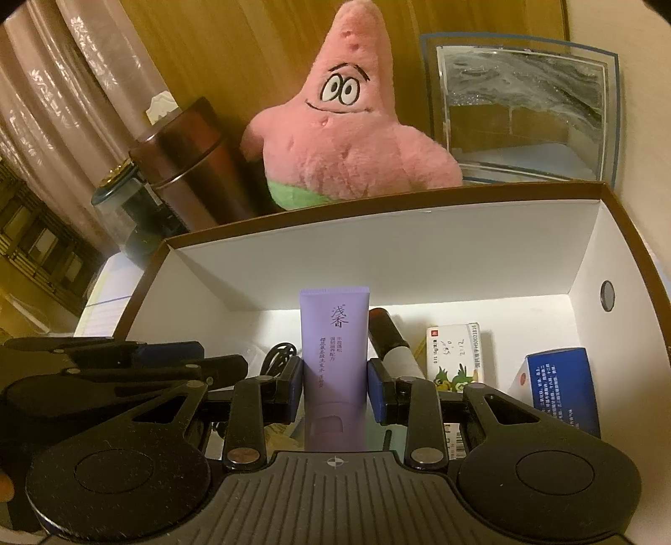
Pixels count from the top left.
distance from the purple tube at (334, 348) to the dark pen at (390, 339) is roughly 9 cm
distance from pixel (577, 235) to pixel (190, 423) is roughly 24 cm
distance from pixel (346, 162) to pixel (292, 234) is roughly 9 cm
distance from pixel (75, 399) to pixel (535, 251) is roughly 27 cm
